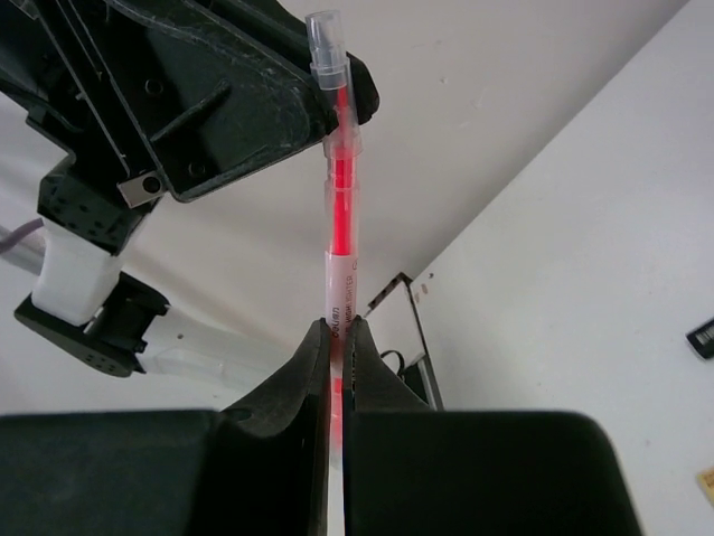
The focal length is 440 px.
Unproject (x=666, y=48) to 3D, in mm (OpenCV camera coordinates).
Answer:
(380, -270, 538)

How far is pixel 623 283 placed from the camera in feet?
1.34

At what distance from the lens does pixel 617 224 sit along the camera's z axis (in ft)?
1.48

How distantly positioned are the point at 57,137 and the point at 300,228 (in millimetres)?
495

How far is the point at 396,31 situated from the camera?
598 millimetres

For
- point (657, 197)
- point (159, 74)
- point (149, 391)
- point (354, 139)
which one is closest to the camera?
point (354, 139)

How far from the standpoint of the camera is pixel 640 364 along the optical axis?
35.3 centimetres

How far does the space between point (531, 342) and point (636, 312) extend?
0.357 feet

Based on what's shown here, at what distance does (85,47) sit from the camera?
0.493ft

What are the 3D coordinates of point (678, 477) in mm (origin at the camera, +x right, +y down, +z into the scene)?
(215, 140, 291)

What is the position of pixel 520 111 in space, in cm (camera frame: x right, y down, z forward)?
(24.2, -23.1, 65.0)

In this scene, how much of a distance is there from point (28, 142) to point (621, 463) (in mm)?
783

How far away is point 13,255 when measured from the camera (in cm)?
66.2

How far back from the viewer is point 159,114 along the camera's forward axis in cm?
15.4

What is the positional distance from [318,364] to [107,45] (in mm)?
130

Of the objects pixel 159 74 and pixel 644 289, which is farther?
pixel 644 289

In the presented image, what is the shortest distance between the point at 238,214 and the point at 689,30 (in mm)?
650

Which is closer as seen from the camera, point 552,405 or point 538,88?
point 552,405

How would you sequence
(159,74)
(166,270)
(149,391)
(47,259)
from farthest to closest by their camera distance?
(149,391) > (166,270) > (47,259) > (159,74)

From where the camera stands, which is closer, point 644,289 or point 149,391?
point 644,289

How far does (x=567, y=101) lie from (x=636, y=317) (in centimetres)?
39.5

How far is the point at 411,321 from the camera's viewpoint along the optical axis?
675 millimetres

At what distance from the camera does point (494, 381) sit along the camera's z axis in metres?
0.47
